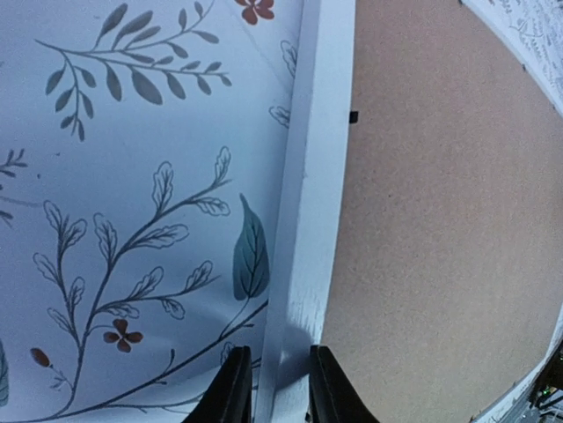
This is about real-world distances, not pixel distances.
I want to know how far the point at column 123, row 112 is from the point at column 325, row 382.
9.6 centimeters

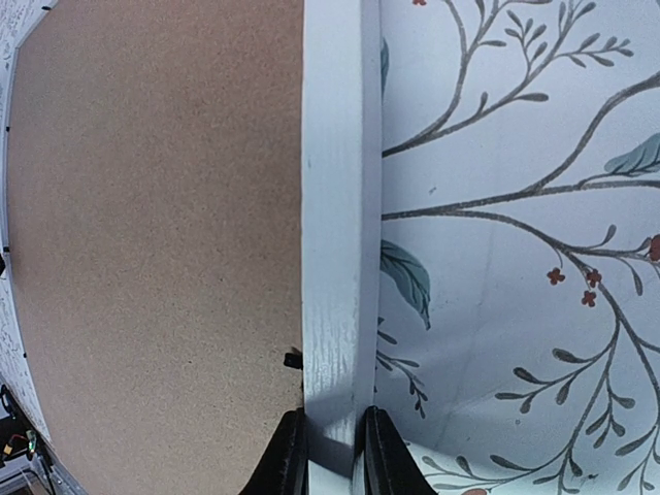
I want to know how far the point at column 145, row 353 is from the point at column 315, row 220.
10.8 centimeters

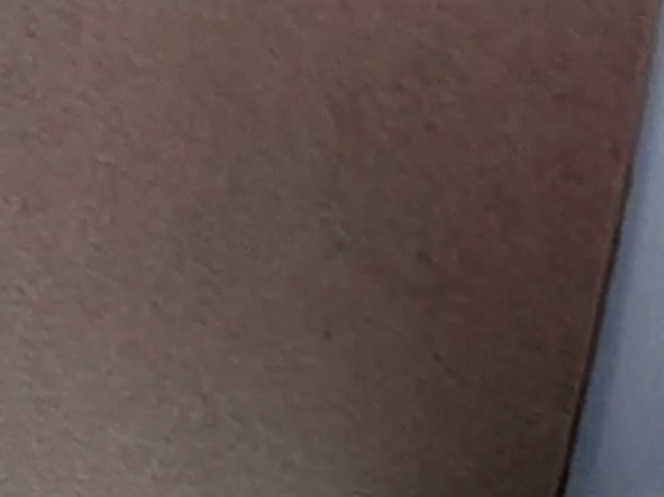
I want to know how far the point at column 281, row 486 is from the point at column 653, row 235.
5.6 centimeters

